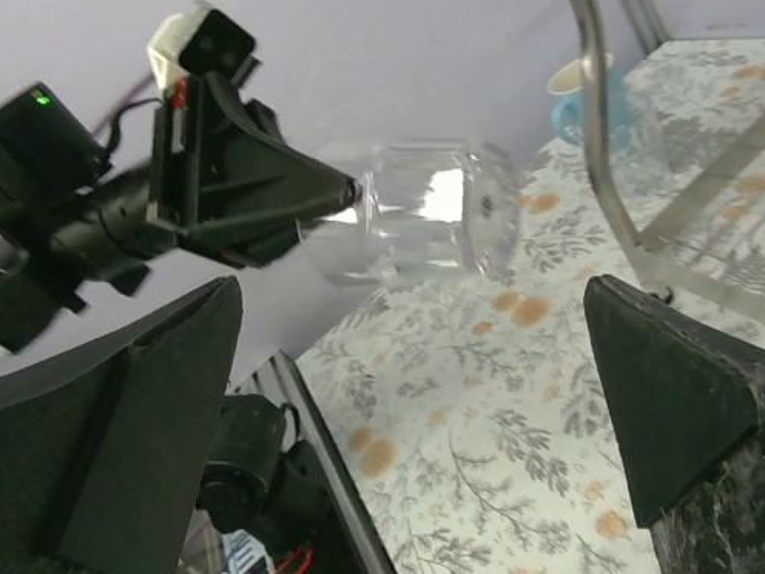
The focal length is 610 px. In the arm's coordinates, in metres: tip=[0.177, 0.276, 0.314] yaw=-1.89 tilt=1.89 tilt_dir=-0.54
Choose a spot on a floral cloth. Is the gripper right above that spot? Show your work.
Floral cloth: at (458, 392)
Going straight down, the gripper lands: below the image
Error right in the image ≈ -0.144 m
Error up in the image ≈ 0.301 m
Image right, in the arm's axes = (cos(yaw), sin(yaw)) = (cos(-1.89), sin(-1.89)) = (-0.314, -0.949)
Image up, in the arm's axes = (-sin(yaw), cos(yaw)) = (0.949, -0.314)
Move = error right × image right + error up × image up = -0.144 × (-0.314, -0.949) + 0.301 × (0.949, -0.314) = (0.331, 0.042) m
New position = tip + move = (0.177, 0.276) + (0.331, 0.042) = (0.508, 0.318) m
Length of the move = √(0.331² + 0.042²) = 0.334 m
Lined up (within 0.02 m)? 0.334 ≥ 0.02, so no
